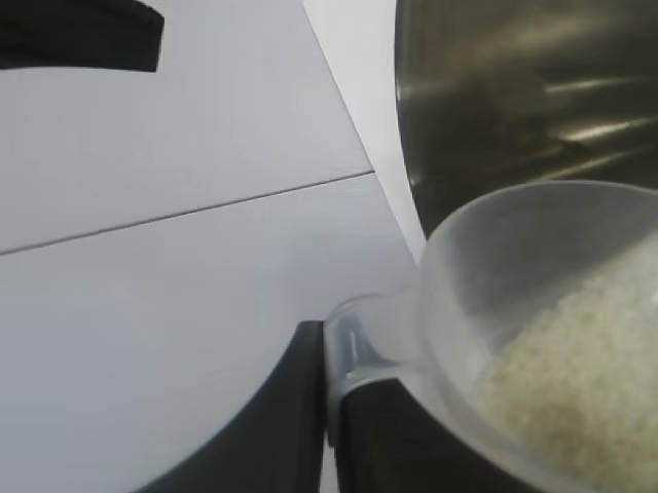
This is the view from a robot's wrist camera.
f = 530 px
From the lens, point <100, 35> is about 0.155 m away.
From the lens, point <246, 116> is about 0.467 m away.
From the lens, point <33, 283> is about 0.363 m away.
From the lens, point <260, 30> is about 0.520 m away.
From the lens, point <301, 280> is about 0.408 m away.
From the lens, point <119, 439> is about 0.335 m away.
